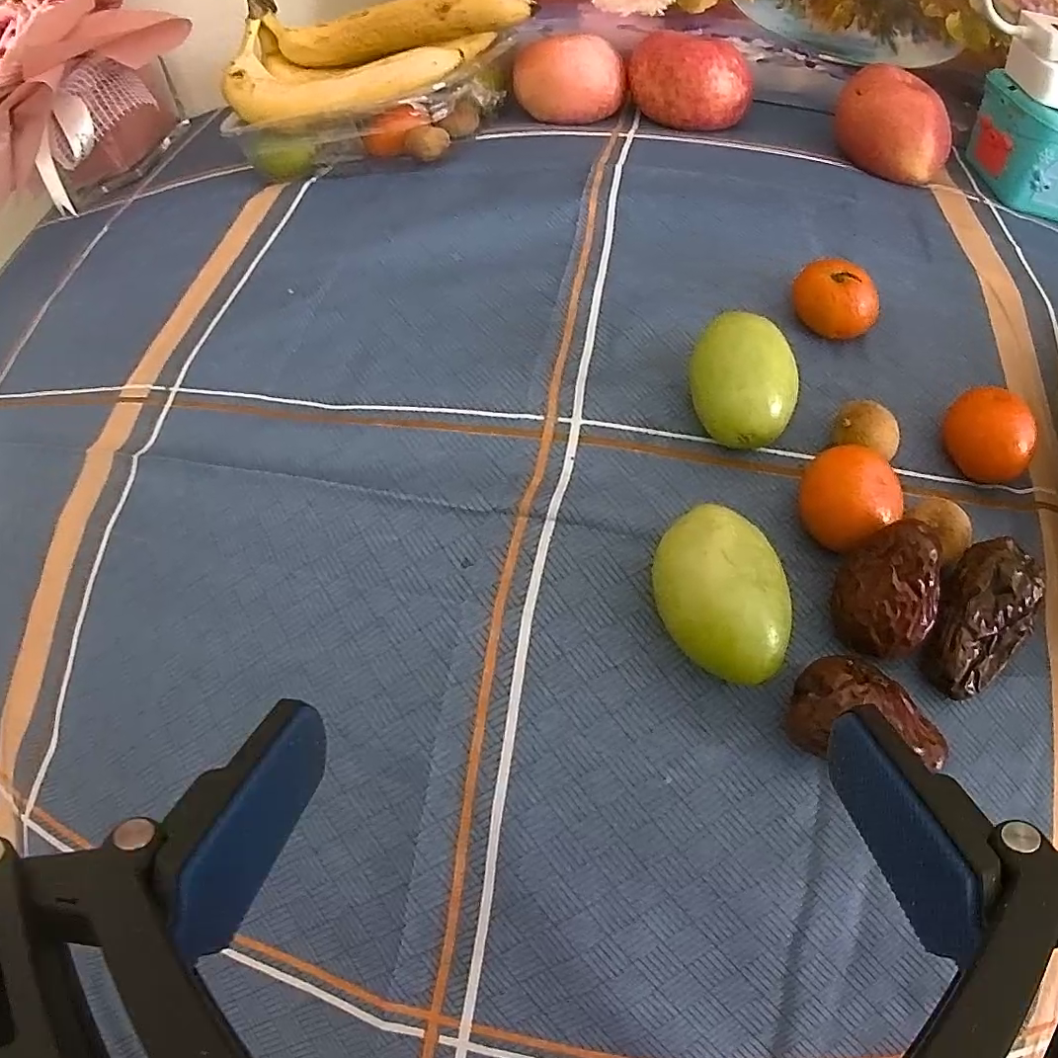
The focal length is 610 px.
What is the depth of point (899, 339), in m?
0.234
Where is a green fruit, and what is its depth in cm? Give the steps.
Pixel: (722, 596)
Edge pixels: (674, 521), (775, 672)
Size in the image = sqrt((775 - 674)^2 + (672 - 521)^2) = 182 px
Physical size: about 5.2 cm
Distance = focal length * physical size / size in the image = 610 * 5.2 / 182 = 17.4 cm
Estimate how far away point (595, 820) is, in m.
0.164
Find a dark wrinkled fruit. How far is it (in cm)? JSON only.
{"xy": [992, 600], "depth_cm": 15.7}
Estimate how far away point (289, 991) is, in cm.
13.8
